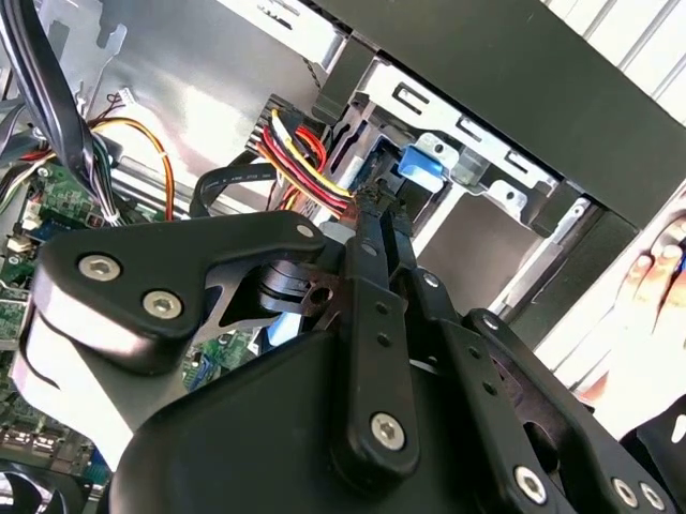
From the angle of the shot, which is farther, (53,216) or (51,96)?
(53,216)

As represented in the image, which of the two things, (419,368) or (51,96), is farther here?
(51,96)

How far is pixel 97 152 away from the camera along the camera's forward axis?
216mm

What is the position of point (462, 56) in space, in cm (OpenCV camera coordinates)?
(3.6, -5.9, 12.6)

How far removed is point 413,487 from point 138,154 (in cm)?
28.8

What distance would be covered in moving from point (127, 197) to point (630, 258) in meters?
0.42

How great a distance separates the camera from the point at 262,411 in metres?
0.07

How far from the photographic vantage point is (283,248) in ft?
0.33

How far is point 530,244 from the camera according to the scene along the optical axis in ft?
0.64

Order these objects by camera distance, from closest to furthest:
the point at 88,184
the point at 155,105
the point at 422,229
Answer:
the point at 422,229
the point at 88,184
the point at 155,105

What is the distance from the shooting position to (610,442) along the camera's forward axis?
0.284 feet

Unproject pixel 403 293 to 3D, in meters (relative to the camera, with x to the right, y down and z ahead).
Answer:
(0.018, 0.011, 0.120)

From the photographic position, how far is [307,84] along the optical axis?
28.7 cm

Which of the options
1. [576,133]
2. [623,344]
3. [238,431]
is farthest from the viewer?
[623,344]

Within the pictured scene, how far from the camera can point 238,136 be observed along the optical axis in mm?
296

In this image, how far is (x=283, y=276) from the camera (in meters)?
0.11

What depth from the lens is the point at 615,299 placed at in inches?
15.72

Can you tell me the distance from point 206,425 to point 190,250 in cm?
3.8

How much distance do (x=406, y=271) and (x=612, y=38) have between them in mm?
286

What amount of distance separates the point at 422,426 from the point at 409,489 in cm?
1.4

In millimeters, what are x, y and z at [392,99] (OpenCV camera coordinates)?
(16, -49, 134)

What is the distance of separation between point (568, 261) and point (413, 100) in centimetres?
8.7
